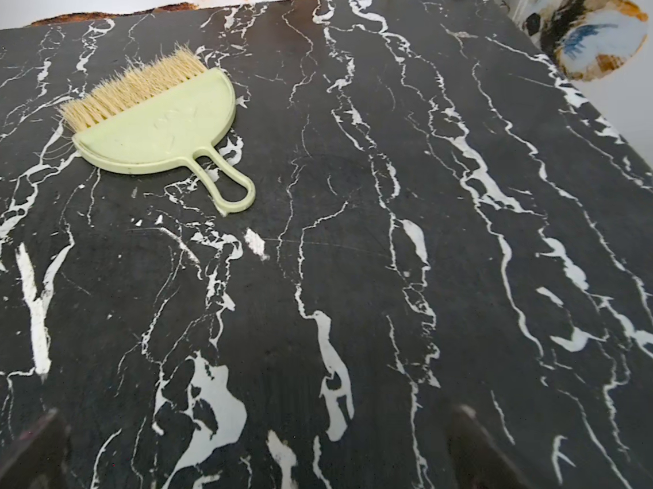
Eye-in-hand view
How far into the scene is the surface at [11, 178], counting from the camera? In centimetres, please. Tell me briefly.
In this image, the depth of the surface at [11, 178] is roughly 22.4 centimetres.
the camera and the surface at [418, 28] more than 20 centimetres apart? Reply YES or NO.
YES
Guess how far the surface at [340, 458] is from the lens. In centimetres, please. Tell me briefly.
Along the camera's viewing axis, the surface at [340, 458] is 16.2 centimetres out.
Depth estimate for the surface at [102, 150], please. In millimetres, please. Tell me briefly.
The surface at [102, 150] is at a depth of 231 millimetres.
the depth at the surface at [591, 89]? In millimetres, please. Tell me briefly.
The distance from the camera to the surface at [591, 89] is 358 millimetres.
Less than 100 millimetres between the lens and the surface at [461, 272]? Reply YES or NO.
NO
